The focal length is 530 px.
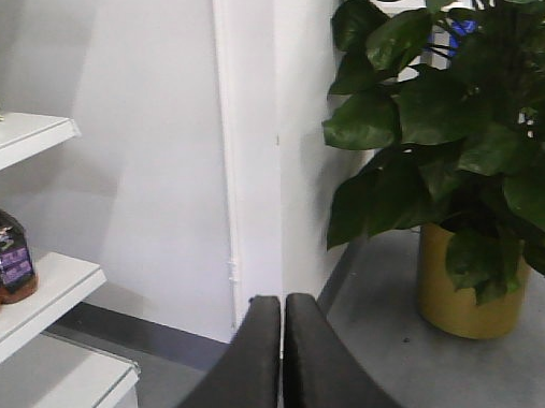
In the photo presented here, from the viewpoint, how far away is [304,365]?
87 mm

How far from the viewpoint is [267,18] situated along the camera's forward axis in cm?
96.7

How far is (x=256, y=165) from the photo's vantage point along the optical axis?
1.10 metres

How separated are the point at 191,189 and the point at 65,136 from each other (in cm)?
28.1

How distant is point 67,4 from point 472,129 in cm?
88.0

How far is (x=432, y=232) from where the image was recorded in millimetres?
1463

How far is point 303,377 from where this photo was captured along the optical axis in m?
0.08

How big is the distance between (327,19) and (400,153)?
0.37 metres

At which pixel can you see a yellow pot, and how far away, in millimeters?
(461, 315), 1495 millimeters

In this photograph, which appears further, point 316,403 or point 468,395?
point 468,395

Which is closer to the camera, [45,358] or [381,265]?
[45,358]

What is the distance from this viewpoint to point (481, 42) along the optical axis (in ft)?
3.79

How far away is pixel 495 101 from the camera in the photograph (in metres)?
1.20

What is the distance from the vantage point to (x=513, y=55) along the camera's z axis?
114.4cm

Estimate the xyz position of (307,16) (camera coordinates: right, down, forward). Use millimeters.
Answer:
(74, -391, 1112)

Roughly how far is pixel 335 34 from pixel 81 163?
0.66m

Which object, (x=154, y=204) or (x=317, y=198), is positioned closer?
(x=154, y=204)

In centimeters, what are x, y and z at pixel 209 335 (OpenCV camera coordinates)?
(-15.3, 32.1, 130.2)
